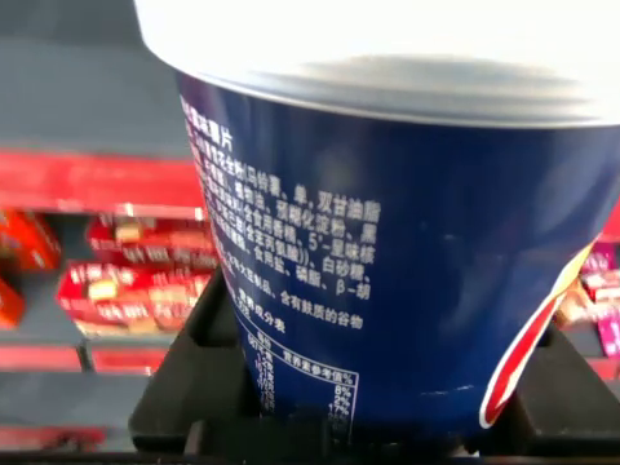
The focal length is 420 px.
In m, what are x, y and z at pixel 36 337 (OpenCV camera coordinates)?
(-0.417, 0.162, 0.660)

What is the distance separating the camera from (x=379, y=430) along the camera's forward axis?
7.0 cm

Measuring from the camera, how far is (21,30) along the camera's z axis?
1.176 feet

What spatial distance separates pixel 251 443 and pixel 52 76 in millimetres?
359

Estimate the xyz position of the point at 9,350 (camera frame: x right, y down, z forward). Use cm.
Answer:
(-45.5, 18.0, 65.6)

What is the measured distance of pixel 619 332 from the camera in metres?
0.652

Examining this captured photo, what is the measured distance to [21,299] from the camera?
0.663 metres

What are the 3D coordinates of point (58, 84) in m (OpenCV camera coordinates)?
(-0.190, -0.112, 0.326)

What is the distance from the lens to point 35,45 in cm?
34.9

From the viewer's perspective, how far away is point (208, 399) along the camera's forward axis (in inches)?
2.93

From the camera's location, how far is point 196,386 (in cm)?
7.6

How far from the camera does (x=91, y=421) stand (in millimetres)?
952

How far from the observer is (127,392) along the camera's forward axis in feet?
3.177
